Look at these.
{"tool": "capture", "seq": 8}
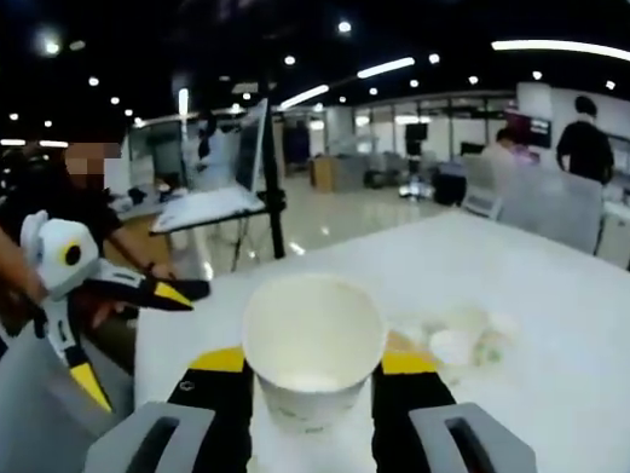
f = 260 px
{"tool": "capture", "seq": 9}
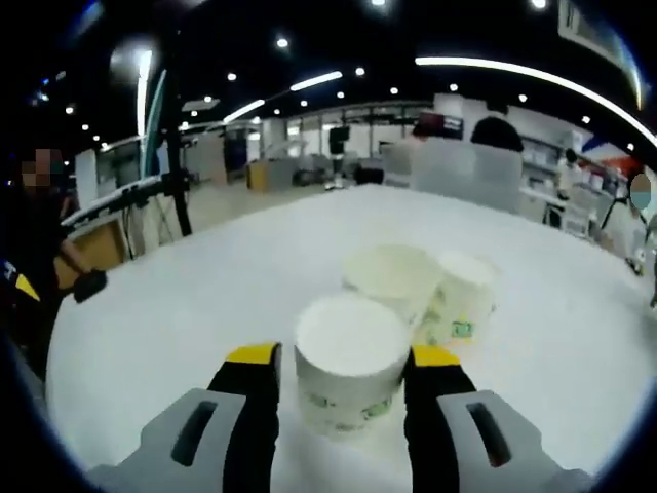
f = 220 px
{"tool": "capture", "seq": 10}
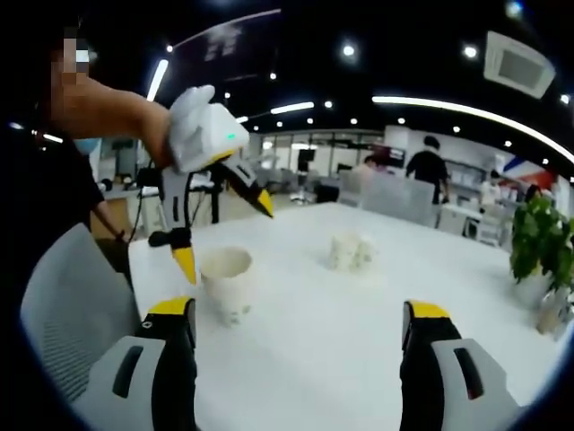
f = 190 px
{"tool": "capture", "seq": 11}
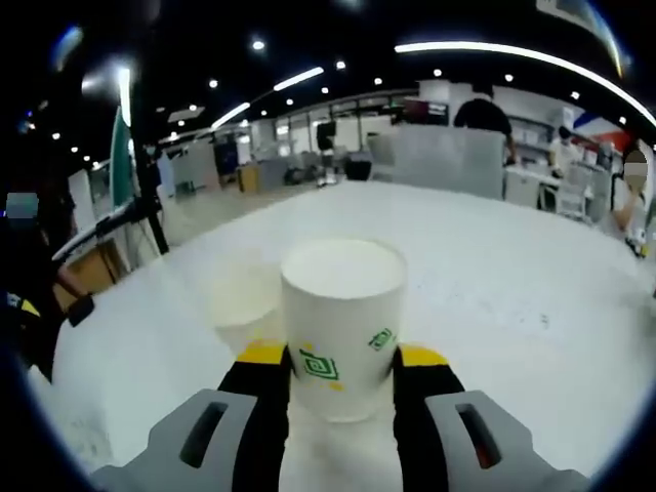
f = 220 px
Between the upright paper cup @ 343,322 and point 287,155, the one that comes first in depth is the upright paper cup @ 343,322.
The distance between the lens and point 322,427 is 0.12 m.
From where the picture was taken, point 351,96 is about 4.57 m away.
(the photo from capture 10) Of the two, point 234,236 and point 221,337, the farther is point 234,236.
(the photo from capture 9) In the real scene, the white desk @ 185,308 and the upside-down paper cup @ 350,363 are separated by 0.23 m, point to point.
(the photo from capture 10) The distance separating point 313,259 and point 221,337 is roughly 0.32 m.
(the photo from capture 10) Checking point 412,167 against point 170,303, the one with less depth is point 170,303.
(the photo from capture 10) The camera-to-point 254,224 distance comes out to 0.71 m.
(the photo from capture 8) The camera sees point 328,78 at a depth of 4.81 m.
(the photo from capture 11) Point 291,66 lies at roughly 3.09 m from the camera.
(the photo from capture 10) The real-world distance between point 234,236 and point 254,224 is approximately 0.14 m.
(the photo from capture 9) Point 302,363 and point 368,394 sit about 0.03 m from each other.
